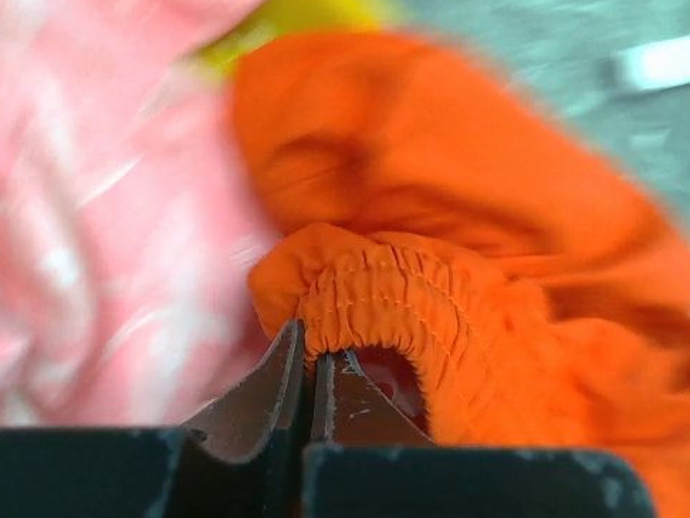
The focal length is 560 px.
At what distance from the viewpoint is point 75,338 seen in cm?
18.9

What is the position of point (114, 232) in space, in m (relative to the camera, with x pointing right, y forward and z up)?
(-0.089, 0.214, 0.010)

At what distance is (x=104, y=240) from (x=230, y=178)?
0.055 meters

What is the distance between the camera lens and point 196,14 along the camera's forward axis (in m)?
0.222

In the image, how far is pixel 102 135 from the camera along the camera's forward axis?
0.208 meters

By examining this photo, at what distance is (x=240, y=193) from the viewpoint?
0.232m

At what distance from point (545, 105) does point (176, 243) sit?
9.56 inches

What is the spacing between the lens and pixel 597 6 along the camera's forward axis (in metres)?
0.366

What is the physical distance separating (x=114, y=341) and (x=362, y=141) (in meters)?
0.121

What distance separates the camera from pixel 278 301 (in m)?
0.154

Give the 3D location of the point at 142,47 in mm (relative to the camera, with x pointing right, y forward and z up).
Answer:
(-77, 212, 81)

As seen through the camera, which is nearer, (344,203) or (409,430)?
(409,430)

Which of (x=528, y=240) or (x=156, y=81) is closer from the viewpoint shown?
(x=156, y=81)

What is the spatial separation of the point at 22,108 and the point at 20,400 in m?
0.098

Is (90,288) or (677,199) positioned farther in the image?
(677,199)

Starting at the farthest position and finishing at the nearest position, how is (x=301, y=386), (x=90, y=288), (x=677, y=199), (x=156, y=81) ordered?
(x=677, y=199) > (x=156, y=81) > (x=90, y=288) > (x=301, y=386)

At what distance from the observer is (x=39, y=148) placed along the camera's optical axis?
191 millimetres

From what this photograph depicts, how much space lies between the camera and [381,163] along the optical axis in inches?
7.74

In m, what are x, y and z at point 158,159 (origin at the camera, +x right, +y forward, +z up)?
(-0.074, 0.219, 0.039)

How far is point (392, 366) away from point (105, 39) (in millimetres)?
162

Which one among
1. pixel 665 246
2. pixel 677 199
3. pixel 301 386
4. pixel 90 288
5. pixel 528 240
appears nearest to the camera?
pixel 301 386

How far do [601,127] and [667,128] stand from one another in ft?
0.229

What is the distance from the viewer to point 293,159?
0.205 m
